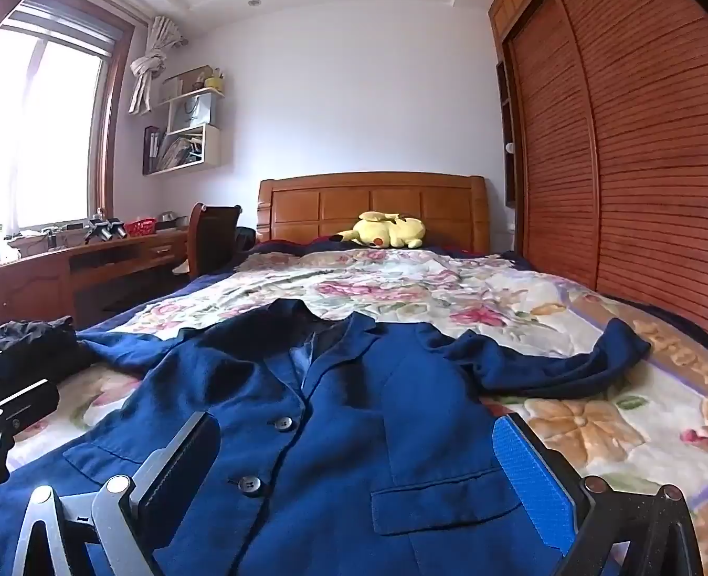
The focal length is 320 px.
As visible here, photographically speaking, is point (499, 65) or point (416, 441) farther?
point (499, 65)

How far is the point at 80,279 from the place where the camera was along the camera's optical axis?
1016 mm

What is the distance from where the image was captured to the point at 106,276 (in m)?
1.195

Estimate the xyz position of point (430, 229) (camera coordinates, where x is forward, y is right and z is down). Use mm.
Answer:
(1842, 438, -342)

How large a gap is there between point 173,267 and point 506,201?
205.0 centimetres

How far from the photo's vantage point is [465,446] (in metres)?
0.247

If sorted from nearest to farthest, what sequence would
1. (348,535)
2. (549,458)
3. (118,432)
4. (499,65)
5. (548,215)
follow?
1. (549,458)
2. (348,535)
3. (118,432)
4. (548,215)
5. (499,65)

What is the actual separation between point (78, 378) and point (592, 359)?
77.9 cm

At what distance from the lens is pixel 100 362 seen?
0.455 meters

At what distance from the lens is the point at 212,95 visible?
176.3cm

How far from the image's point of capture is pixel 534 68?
1.126 metres

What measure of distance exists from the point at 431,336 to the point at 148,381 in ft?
1.324

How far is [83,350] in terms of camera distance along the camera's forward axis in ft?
1.398

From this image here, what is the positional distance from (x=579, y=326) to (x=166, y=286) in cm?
170.4

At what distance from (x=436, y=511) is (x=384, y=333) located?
39.6 centimetres

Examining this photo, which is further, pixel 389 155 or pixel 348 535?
pixel 389 155

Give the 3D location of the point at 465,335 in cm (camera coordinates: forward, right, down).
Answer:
(44.0, 15.6, 6.4)

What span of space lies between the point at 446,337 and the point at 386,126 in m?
1.756

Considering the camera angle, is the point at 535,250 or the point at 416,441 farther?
the point at 535,250

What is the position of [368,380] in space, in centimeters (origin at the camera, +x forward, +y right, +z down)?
(40.7, 1.8, 11.7)

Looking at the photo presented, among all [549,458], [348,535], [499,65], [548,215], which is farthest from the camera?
[499,65]

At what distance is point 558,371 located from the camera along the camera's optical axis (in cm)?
34.5

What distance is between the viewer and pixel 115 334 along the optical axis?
547mm
